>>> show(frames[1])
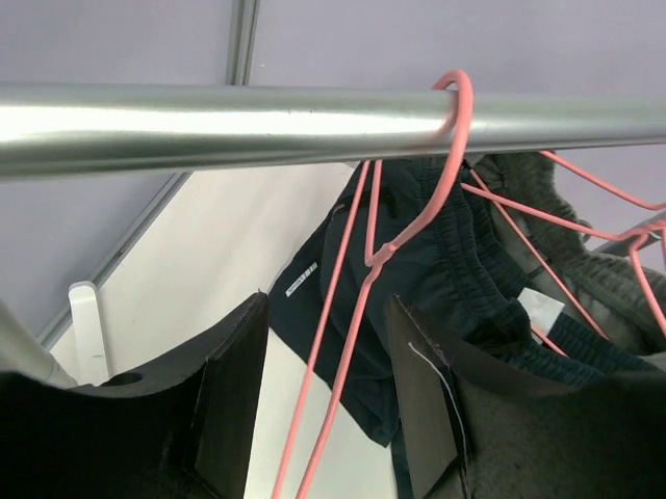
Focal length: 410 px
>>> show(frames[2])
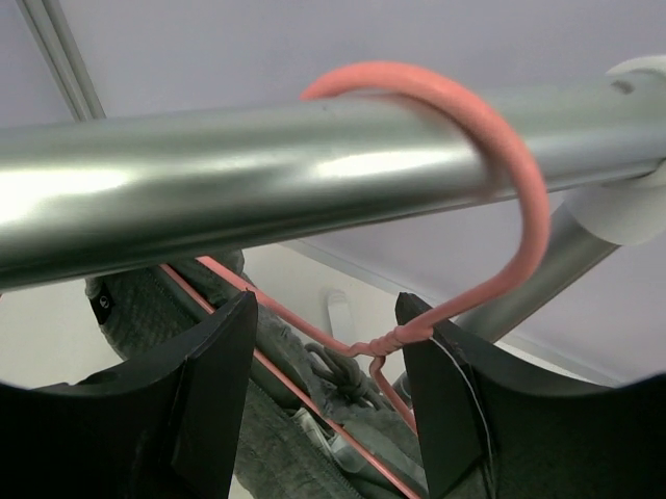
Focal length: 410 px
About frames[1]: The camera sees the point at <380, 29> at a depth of 0.576 m.
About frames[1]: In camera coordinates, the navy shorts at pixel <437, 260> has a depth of 0.360 m.
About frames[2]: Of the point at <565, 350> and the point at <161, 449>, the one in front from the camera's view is the point at <161, 449>.
